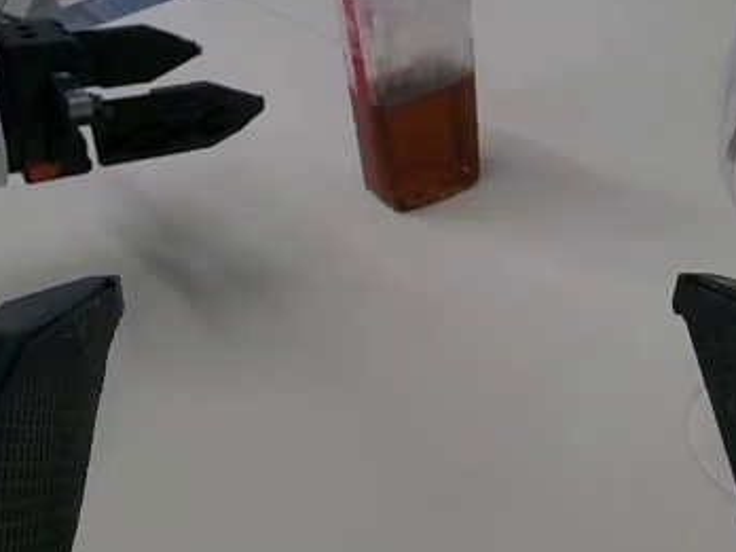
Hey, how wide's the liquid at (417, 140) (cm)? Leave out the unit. 5.7
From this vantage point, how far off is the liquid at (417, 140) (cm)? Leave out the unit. 39.2
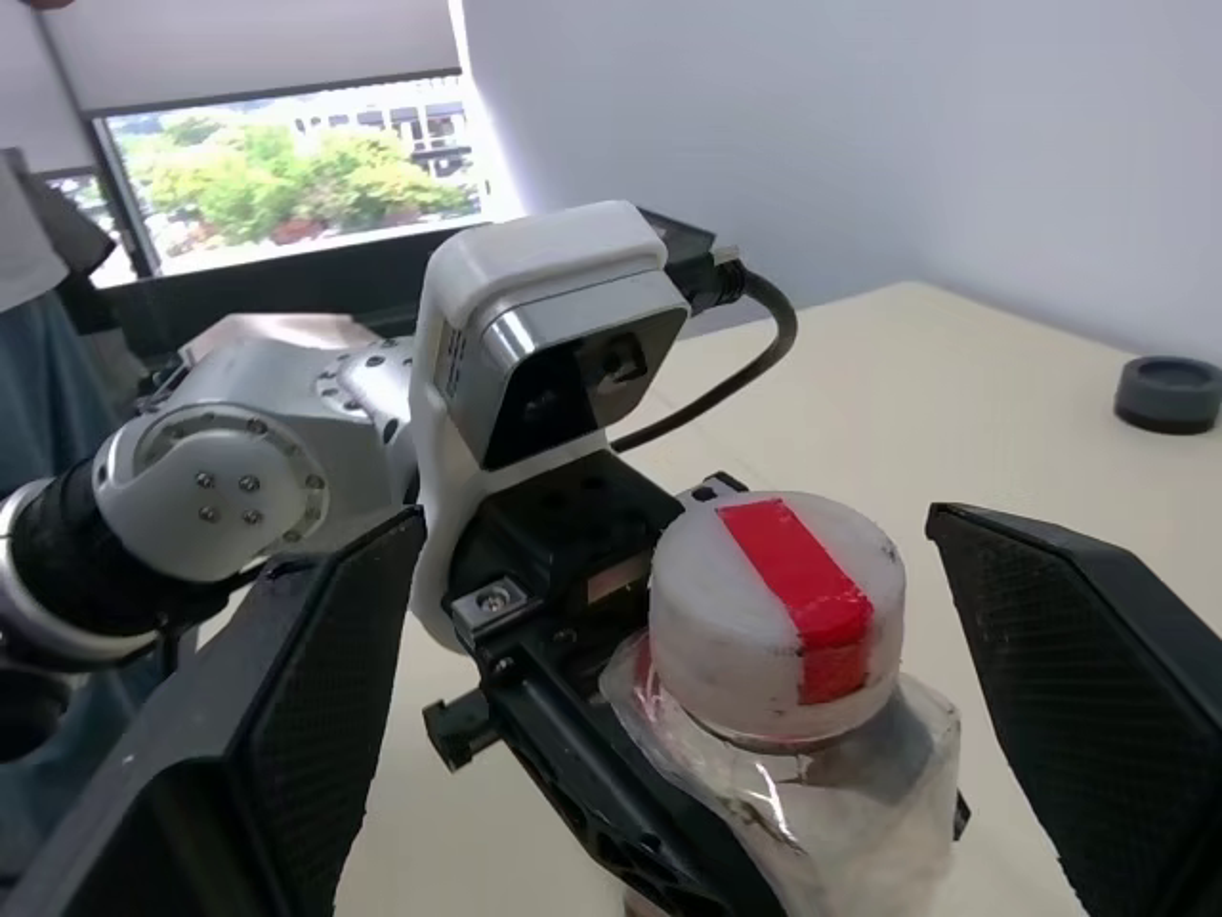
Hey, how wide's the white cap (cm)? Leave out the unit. 3.3
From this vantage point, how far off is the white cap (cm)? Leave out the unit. 9.5
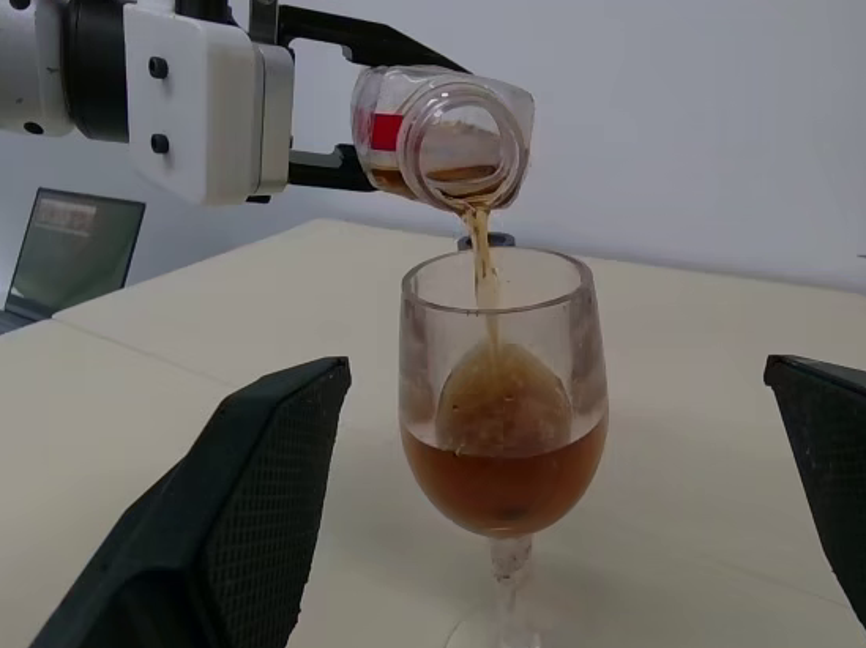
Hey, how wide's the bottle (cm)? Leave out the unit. 5.6
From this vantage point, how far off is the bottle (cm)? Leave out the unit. 18.6
